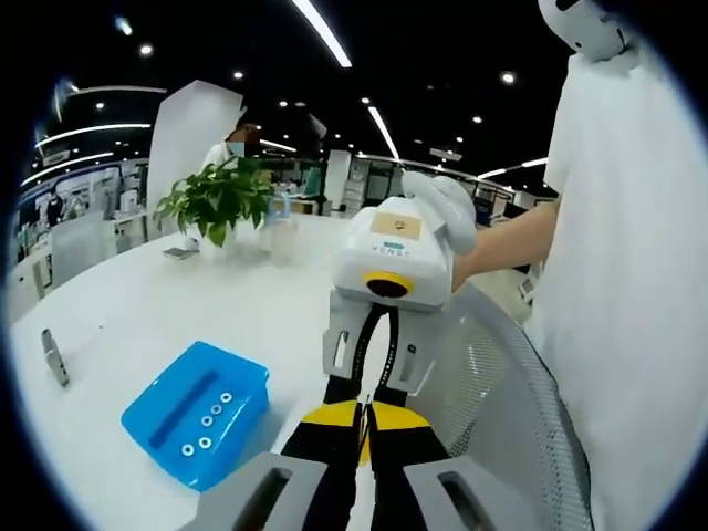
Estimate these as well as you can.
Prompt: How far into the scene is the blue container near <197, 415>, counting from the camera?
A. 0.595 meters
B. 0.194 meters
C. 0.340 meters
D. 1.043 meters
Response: B. 0.194 meters

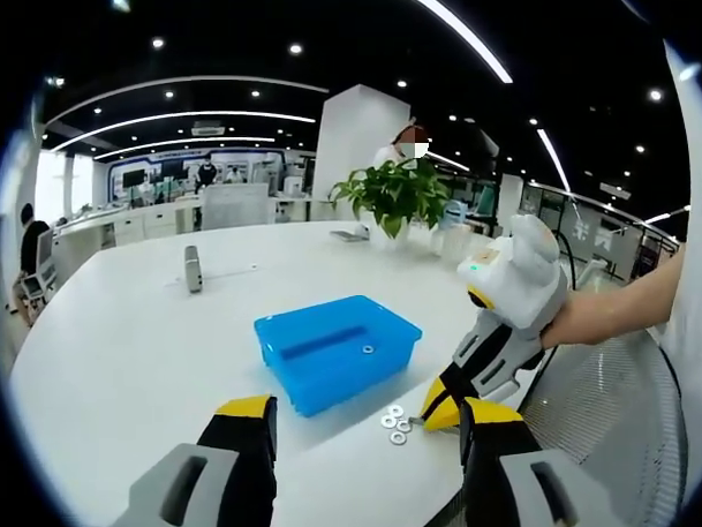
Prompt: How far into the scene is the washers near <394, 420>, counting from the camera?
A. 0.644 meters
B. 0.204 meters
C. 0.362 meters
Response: B. 0.204 meters

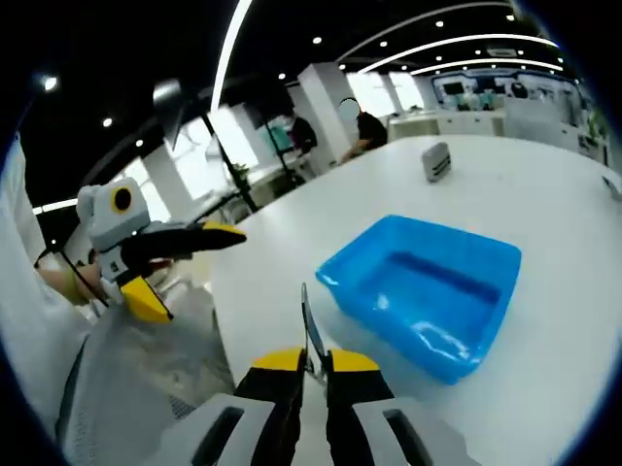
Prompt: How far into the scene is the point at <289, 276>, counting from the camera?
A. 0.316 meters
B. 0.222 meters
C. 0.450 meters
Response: A. 0.316 meters

